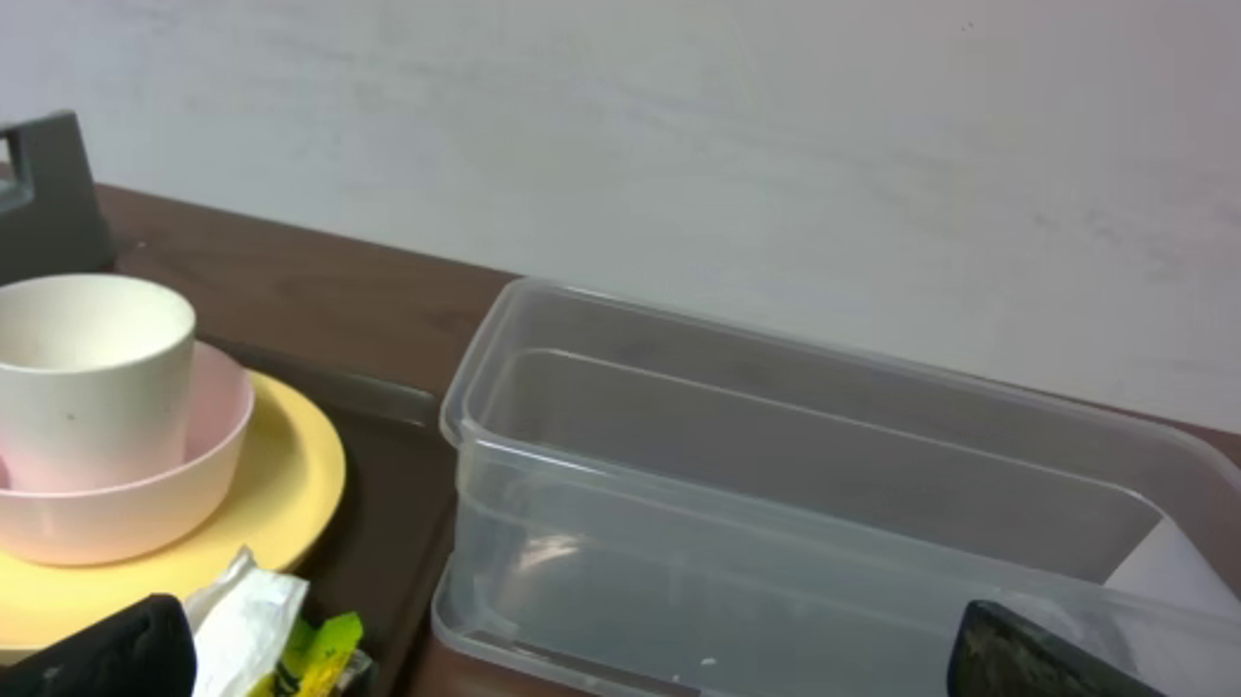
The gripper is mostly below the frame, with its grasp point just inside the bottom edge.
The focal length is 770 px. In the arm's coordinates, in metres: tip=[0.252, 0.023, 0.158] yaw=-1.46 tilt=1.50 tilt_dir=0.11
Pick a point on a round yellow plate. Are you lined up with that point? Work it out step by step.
Round yellow plate: at (297, 472)
Where the gripper would land, going straight down: below the image
Offset right in the image ≈ -0.105 m
Offset up in the image ≈ 0.222 m
Image right, in the arm's axes = (cos(yaw), sin(yaw)) = (cos(-1.46), sin(-1.46)) = (0.111, -0.994)
Image up, in the arm's axes = (-sin(yaw), cos(yaw)) = (0.994, 0.111)
Move = offset right × image right + offset up × image up = -0.105 × (0.111, -0.994) + 0.222 × (0.994, 0.111) = (0.209, 0.129) m
New position = tip + move = (0.252, 0.023) + (0.209, 0.129) = (0.461, 0.152) m
Length of the move = √(0.209² + 0.129²) = 0.246 m
Lined up (within 0.02 m)? 0.246 ≥ 0.02, so no
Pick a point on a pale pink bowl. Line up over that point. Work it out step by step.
Pale pink bowl: at (95, 496)
Where the gripper would land, going straight down: below the image
Offset right in the image ≈ -0.148 m
Offset up in the image ≈ 0.142 m
Image right, in the arm's axes = (cos(yaw), sin(yaw)) = (cos(-1.46), sin(-1.46)) = (0.111, -0.994)
Image up, in the arm's axes = (-sin(yaw), cos(yaw)) = (0.994, 0.111)
Move = offset right × image right + offset up × image up = -0.148 × (0.111, -0.994) + 0.142 × (0.994, 0.111) = (0.125, 0.163) m
New position = tip + move = (0.252, 0.023) + (0.125, 0.163) = (0.377, 0.186) m
Length of the move = √(0.125² + 0.163²) = 0.205 m
Lined up already (within 0.02 m)? 0.205 ≥ 0.02, so no
